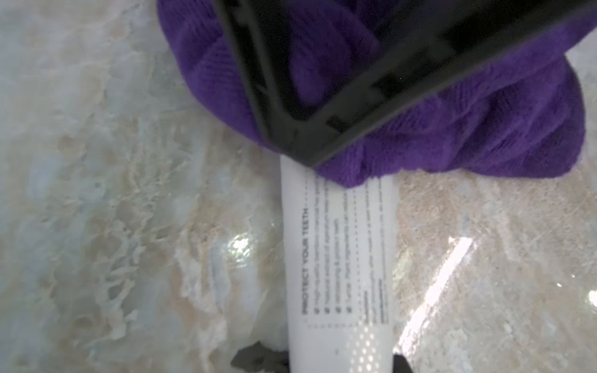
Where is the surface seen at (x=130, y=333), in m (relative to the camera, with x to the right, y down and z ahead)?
(-0.048, 0.041, 0.103)

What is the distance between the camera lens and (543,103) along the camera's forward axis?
0.086 meters

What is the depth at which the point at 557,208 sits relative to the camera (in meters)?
0.115

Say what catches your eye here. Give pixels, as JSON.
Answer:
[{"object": "purple cloth", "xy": [462, 121]}]

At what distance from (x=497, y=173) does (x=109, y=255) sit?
0.135 meters

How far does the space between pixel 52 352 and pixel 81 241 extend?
0.029 m

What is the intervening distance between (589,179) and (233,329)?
0.151m

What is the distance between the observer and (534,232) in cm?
11.2

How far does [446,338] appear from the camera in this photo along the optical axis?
0.337ft

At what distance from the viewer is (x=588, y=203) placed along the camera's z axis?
11.6 cm

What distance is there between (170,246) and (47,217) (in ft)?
0.123

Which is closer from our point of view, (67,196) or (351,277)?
(351,277)

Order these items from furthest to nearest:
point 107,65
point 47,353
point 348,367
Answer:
1. point 107,65
2. point 47,353
3. point 348,367

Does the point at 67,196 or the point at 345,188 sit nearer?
the point at 345,188

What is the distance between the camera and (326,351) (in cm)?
7.7

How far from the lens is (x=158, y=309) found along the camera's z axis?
4.11 inches

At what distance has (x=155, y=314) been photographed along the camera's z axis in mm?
104

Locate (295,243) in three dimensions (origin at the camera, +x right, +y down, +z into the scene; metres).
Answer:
(0.000, 0.014, 0.087)
